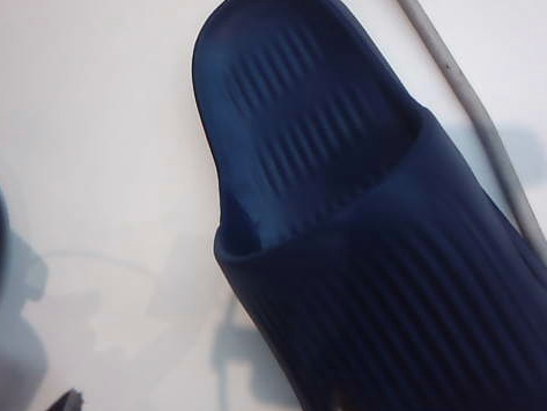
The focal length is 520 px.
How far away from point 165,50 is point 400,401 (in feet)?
0.80

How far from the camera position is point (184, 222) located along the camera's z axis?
29.7 centimetres

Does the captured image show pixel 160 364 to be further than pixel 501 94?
Yes

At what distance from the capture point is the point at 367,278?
171 mm

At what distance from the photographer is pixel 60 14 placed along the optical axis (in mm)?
369

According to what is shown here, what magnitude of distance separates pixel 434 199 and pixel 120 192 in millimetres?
210

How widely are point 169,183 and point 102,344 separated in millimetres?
102

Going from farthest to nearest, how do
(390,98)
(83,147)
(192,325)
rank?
(83,147) → (192,325) → (390,98)

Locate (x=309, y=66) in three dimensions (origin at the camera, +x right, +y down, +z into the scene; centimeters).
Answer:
(1.7, -6.6, 25.0)

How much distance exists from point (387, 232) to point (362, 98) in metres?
0.09

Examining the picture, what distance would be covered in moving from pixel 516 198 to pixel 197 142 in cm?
16.9

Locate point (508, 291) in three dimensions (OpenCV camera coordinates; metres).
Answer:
(0.073, 0.026, 0.167)

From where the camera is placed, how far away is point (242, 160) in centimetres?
25.3

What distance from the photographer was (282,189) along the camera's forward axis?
0.24 metres

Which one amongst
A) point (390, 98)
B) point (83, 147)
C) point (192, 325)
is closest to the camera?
point (390, 98)

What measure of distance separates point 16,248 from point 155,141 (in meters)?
0.12

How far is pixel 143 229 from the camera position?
1.011 feet

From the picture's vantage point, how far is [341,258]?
0.17 m

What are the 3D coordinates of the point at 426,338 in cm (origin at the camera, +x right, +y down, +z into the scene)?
(4.8, 4.2, 17.1)

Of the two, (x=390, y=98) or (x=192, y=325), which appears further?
(x=192, y=325)

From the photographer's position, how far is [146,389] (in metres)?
0.29

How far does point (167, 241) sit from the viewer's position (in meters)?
0.30
